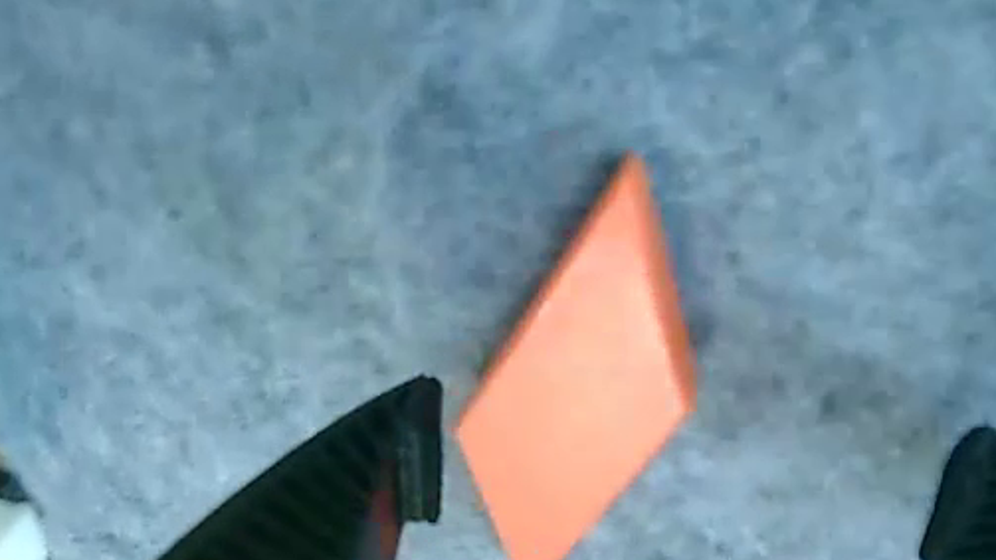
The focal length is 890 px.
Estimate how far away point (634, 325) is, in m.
0.11
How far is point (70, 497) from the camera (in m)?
0.18
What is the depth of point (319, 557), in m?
0.09
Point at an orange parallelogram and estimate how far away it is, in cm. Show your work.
Location: (585, 376)
Endpoints: (514, 329), (673, 433)
Size in pixels = √((673 - 514)² + (433 - 329)²) = 190 px
True size ≈ 2.5 cm
Depth = focal length × true size / size in pixels = 890 × 2.5 / 190 = 11.7 cm
